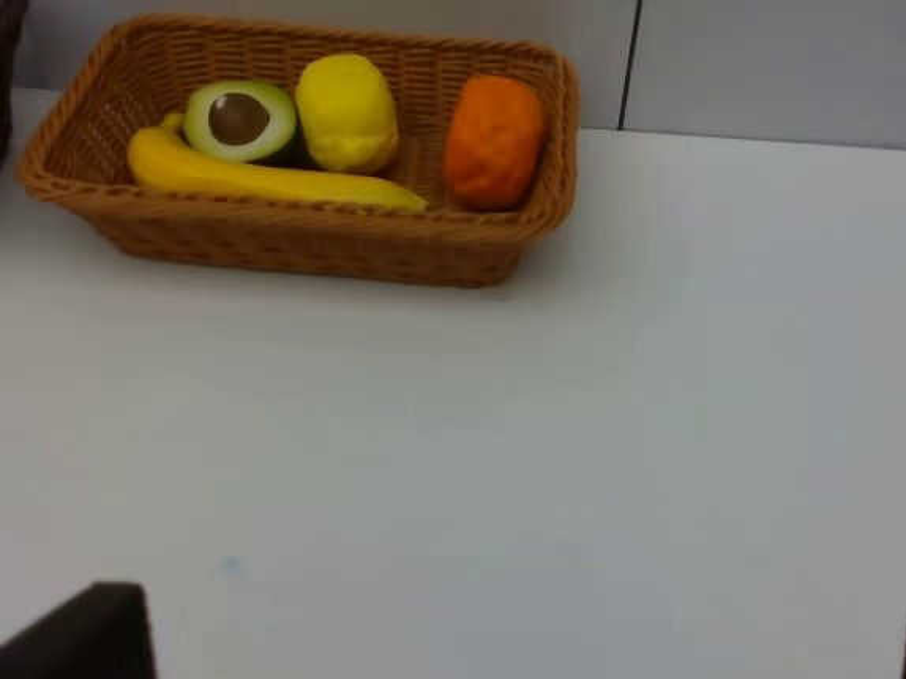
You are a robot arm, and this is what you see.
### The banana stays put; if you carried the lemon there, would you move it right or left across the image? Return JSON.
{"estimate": "left"}

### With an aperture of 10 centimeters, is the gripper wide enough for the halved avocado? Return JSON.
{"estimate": true}

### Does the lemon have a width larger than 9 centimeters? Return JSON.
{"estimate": false}

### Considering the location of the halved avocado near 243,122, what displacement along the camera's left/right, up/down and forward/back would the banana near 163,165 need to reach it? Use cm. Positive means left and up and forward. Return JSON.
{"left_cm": -4.1, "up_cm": 2.9, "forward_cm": 1.6}

